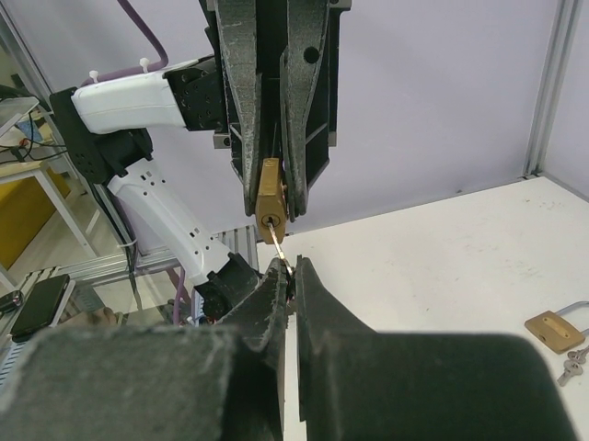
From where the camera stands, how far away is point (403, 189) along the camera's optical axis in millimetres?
899

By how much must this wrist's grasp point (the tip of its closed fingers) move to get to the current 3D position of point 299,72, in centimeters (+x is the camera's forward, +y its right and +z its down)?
(2.5, 0.3, -9.1)

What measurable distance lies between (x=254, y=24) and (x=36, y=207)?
3.19 meters

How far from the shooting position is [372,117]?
2.561ft

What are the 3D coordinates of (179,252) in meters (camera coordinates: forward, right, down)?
(0.517, -0.169, 0.042)

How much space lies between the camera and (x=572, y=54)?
0.73 meters

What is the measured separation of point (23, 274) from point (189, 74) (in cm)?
260.5

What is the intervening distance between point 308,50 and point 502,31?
2.447 feet

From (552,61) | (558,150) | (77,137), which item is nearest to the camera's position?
(77,137)

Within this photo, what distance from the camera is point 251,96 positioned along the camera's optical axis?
171mm

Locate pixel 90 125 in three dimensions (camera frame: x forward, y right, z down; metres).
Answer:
(0.434, -0.251, -0.120)

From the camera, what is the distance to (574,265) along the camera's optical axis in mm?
613

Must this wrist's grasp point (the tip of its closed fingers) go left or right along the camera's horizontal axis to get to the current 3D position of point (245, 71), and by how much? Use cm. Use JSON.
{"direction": "left", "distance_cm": 2.3}

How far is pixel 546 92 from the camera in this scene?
2.599 feet

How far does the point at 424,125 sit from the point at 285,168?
0.74 meters

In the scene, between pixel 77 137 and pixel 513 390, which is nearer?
pixel 513 390

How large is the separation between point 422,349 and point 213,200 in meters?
0.83

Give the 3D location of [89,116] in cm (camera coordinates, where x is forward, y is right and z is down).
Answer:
(42.5, -24.7, -12.8)

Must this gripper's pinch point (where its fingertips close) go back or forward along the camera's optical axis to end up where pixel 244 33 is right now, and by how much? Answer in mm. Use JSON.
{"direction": "forward", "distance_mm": 28}

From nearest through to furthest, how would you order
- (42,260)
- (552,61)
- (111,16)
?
(111,16), (552,61), (42,260)

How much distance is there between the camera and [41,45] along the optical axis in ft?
2.03

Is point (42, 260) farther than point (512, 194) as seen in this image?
Yes

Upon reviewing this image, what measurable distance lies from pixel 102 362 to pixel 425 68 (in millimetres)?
831

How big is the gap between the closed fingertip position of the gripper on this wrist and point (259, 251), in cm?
65.0

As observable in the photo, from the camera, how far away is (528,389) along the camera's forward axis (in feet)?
0.10

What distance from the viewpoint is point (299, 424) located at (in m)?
0.08
